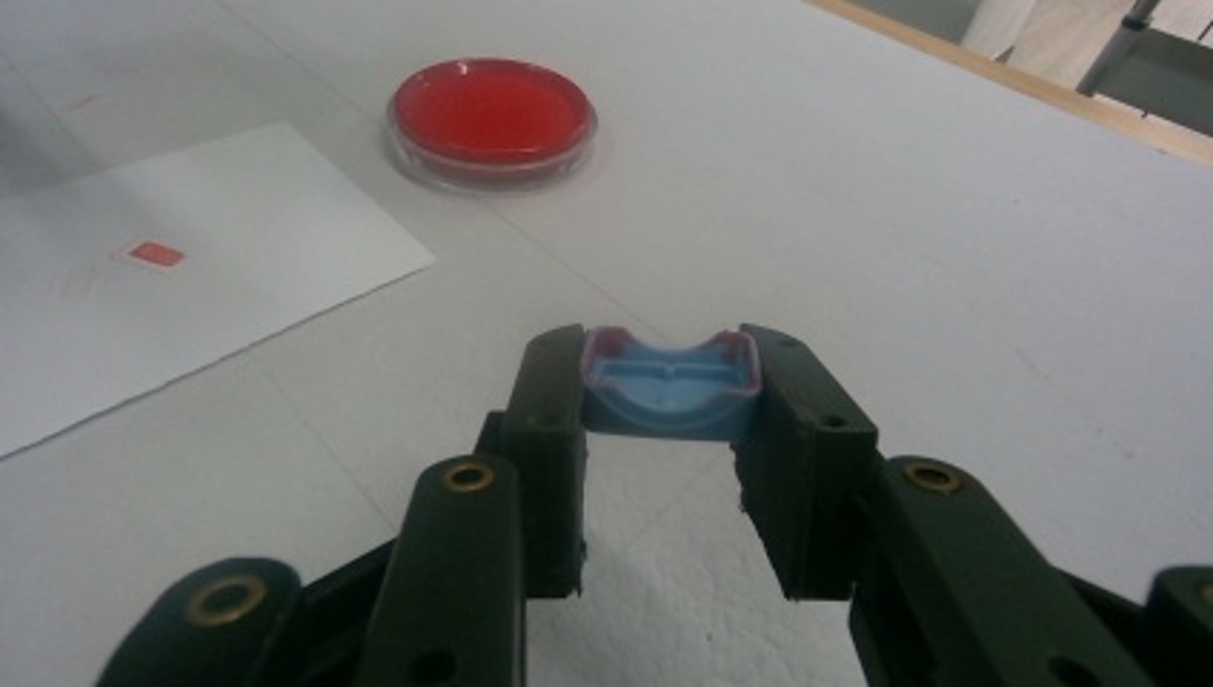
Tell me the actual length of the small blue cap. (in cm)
2.3
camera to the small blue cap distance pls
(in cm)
8.0
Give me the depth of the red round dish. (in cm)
23.7
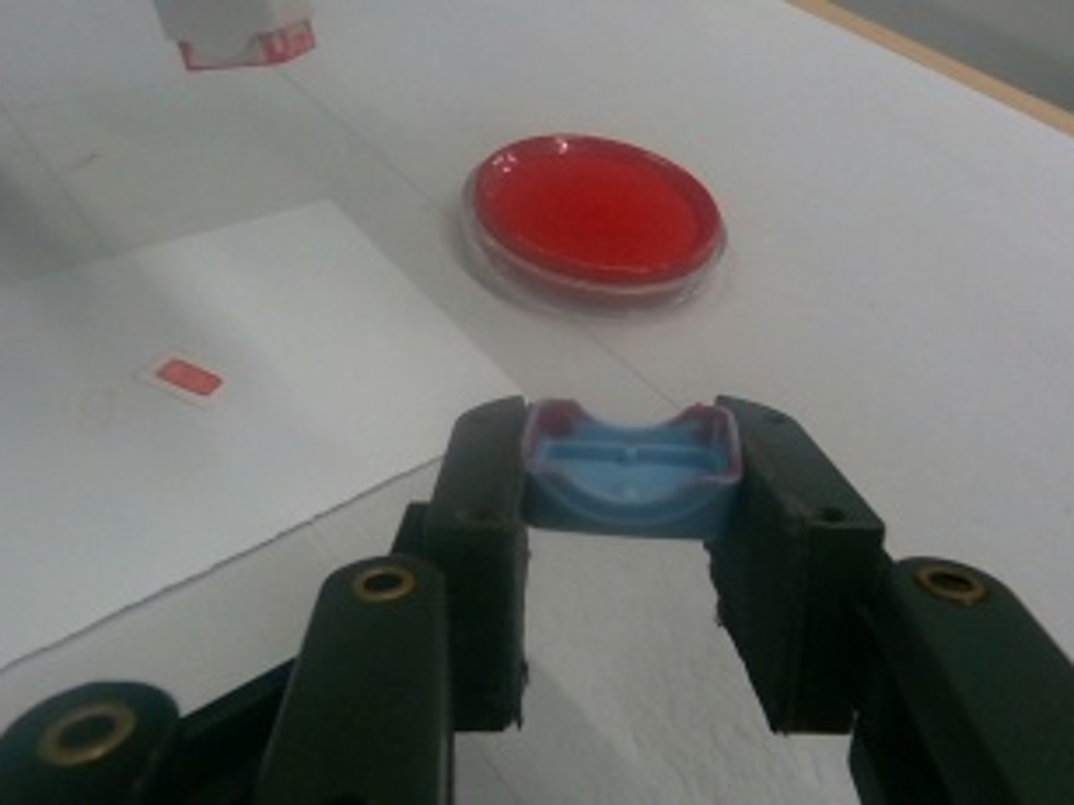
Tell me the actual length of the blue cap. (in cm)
2.3
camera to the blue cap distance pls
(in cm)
8.0
